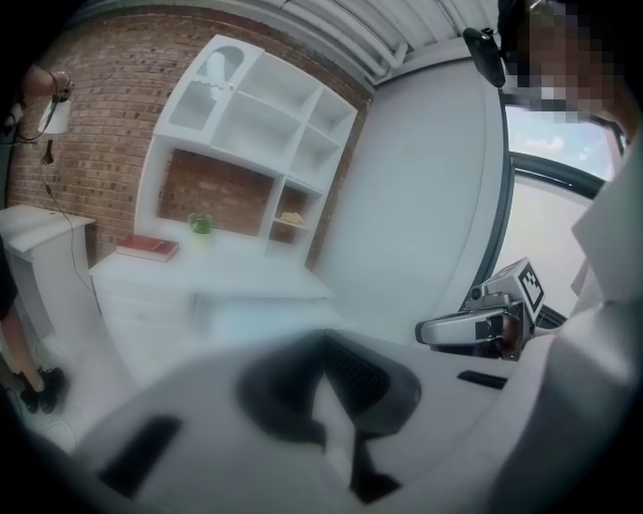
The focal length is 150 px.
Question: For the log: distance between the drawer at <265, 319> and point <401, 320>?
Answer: 725 mm.

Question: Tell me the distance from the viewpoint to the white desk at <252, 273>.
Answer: 661 mm.

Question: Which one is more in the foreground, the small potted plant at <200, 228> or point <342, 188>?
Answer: The small potted plant at <200, 228>.

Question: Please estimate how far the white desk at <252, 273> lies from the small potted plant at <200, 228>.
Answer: 379 mm.

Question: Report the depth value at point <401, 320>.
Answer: 775 mm.

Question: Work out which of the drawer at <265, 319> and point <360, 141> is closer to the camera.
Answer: The drawer at <265, 319>.

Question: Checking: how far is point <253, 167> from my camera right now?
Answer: 776 mm.

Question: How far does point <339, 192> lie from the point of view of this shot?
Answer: 1334 mm.

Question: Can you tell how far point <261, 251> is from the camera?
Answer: 861 mm.

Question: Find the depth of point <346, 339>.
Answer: 93 mm.

